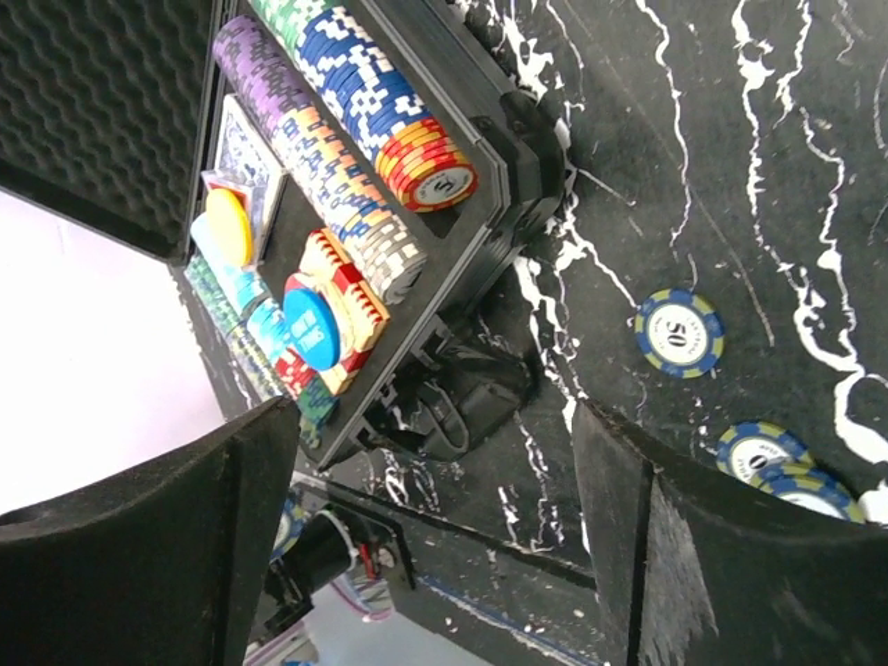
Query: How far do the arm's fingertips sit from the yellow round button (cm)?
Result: 28.2 cm
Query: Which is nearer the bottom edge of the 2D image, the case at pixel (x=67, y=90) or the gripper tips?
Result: the gripper tips
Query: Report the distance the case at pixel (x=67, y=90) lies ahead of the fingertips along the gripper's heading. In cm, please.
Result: 33.0 cm
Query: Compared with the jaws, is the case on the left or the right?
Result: left
